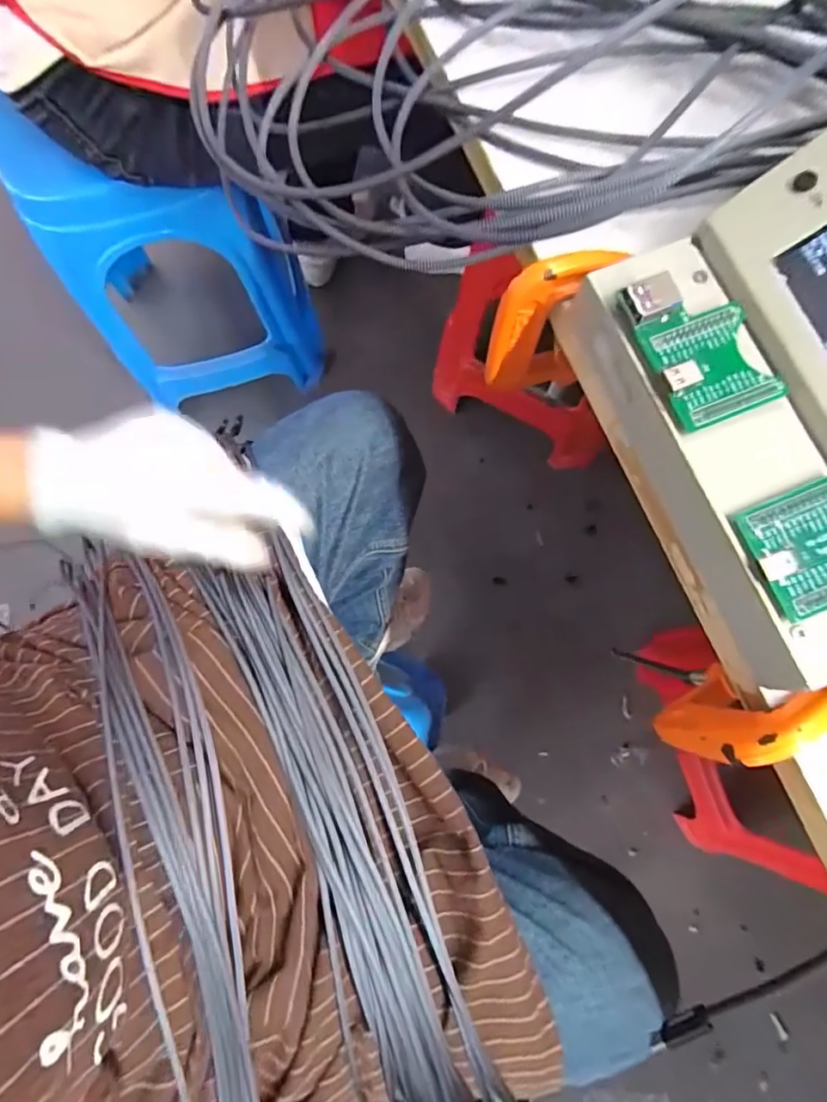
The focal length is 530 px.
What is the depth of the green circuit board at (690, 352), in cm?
18.8
